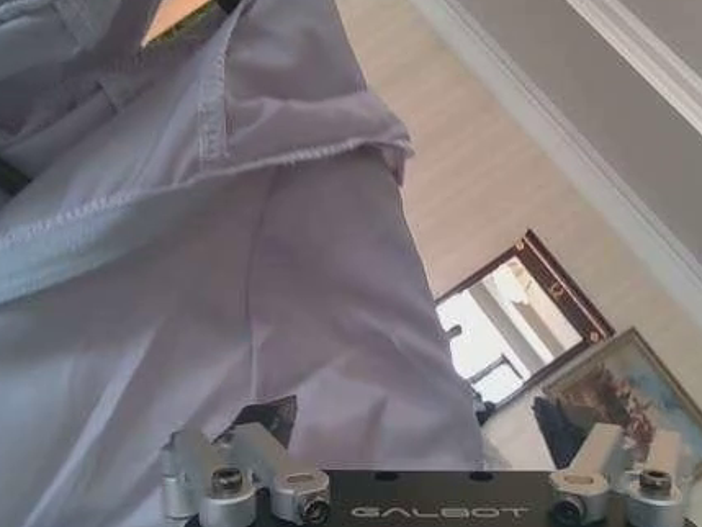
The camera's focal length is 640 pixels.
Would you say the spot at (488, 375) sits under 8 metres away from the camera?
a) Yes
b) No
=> a
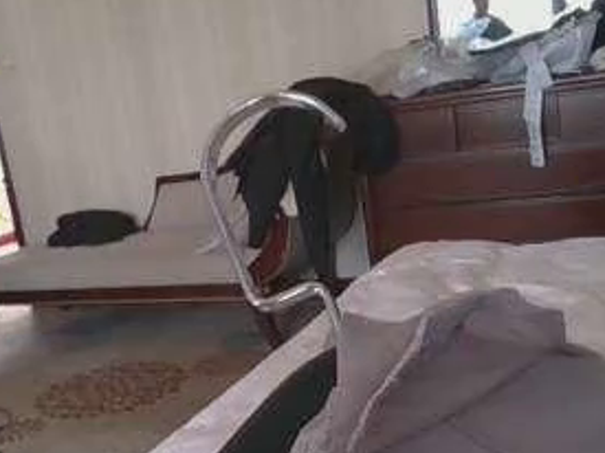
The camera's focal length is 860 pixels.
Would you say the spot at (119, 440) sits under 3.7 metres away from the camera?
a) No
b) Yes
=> b
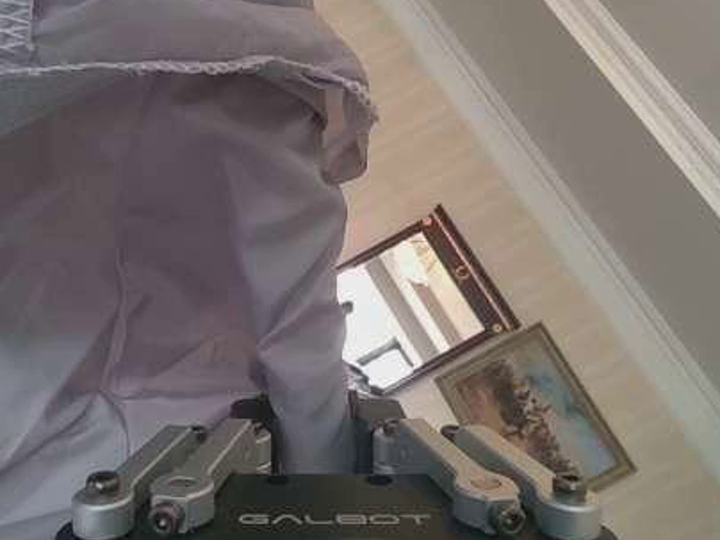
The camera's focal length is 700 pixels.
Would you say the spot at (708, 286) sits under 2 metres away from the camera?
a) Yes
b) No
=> b
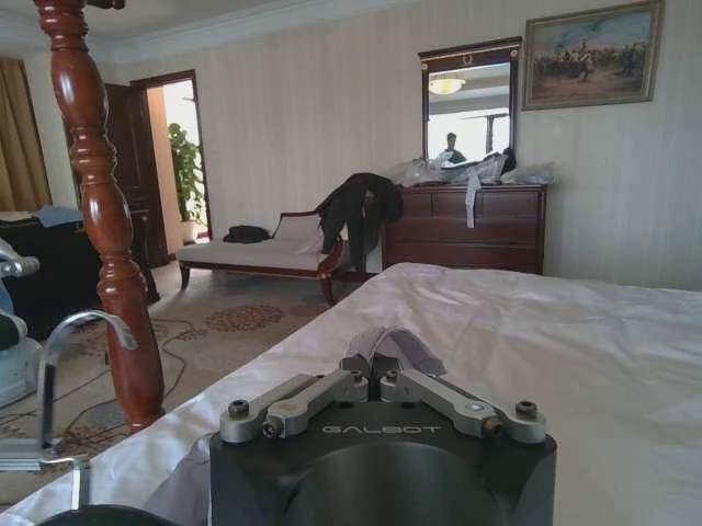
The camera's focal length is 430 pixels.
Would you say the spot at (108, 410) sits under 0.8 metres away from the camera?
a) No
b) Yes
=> a
